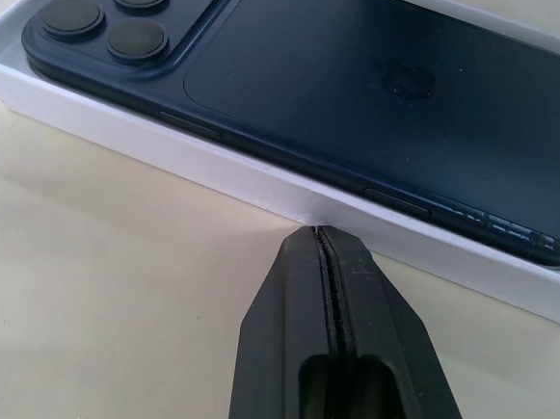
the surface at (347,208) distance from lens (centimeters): 8.9
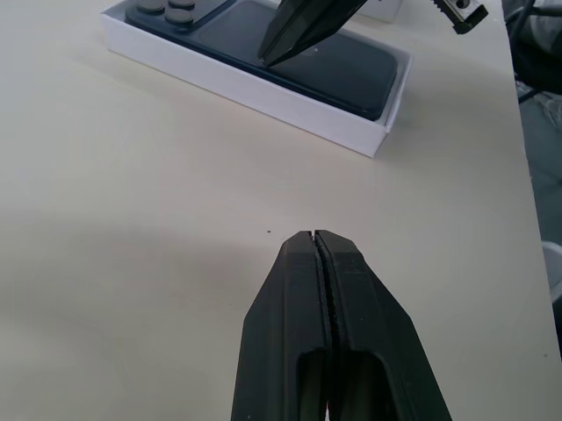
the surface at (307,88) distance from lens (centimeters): 19.1
